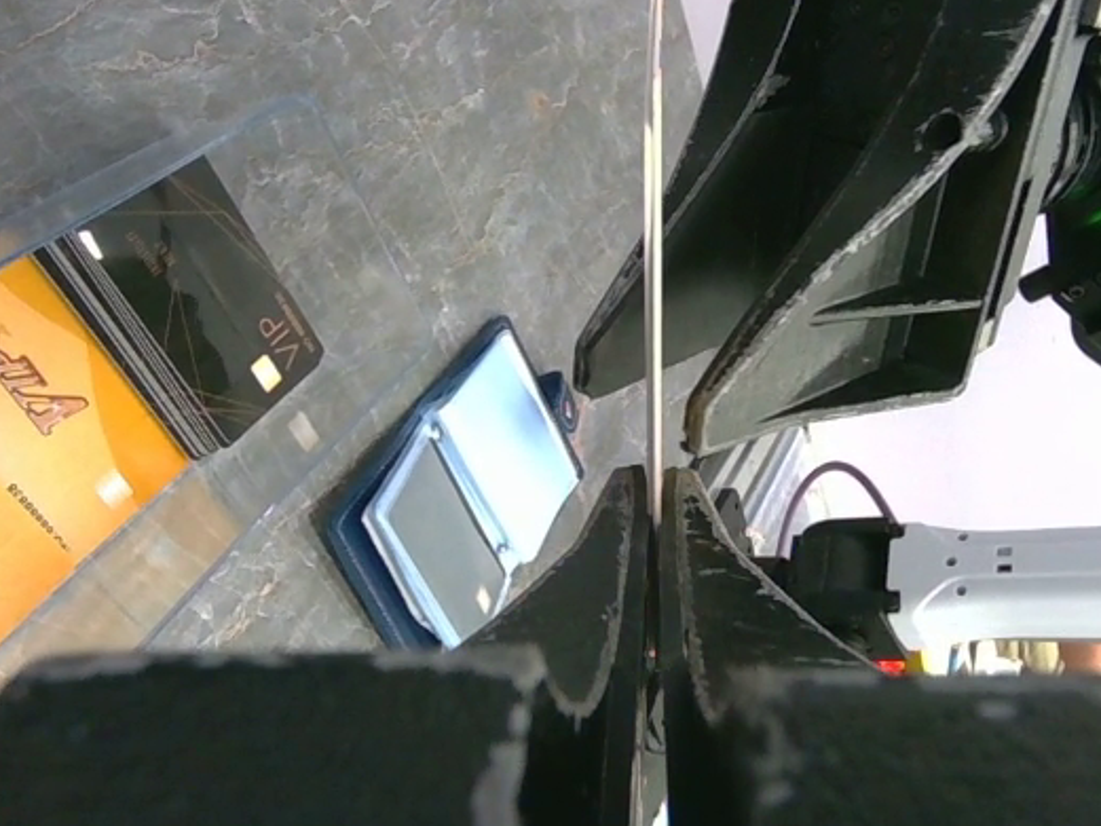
I need the length of the black VIP card at 176,252. -> Around 0.078 m long.
From the camera, how far is the black VIP card at 176,252? -> Roughly 0.286 m.
